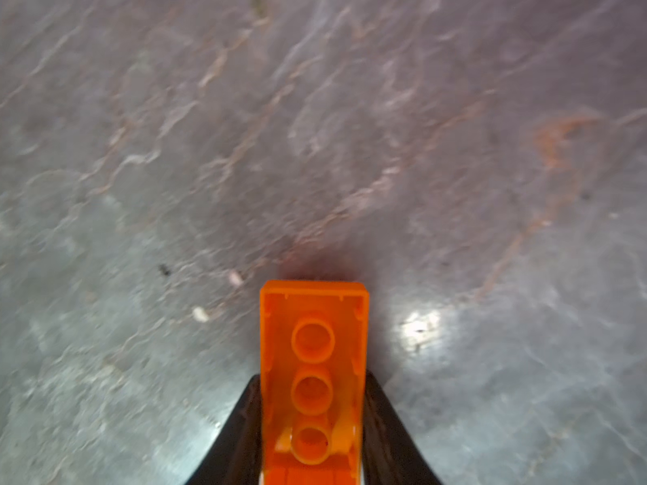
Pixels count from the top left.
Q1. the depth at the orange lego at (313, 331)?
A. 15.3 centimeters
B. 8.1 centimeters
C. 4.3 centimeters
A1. B.

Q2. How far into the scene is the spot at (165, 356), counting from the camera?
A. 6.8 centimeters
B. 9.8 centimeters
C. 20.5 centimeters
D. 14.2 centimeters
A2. B.

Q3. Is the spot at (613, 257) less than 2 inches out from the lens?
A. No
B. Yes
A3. A.

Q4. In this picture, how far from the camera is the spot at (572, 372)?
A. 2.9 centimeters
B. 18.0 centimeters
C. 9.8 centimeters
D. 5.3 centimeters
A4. C.

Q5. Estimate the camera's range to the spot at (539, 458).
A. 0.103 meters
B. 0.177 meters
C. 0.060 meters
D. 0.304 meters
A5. A.

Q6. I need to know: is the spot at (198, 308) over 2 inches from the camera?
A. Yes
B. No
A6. A.

